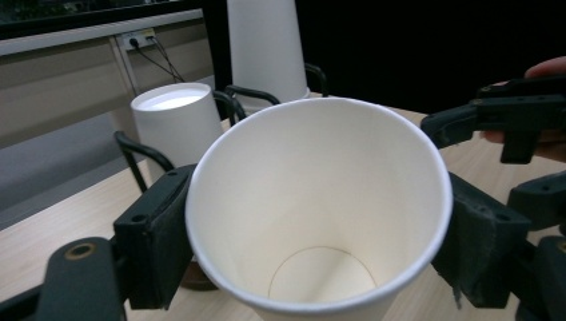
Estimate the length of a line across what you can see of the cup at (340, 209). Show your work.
Real size: about 6.2 cm
Edge pixels: (186, 209), (450, 209)
Apparent size = 450 - 186 = 264 px
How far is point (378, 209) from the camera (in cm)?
10.1
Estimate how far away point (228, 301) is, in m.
0.22
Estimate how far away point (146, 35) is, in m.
1.46
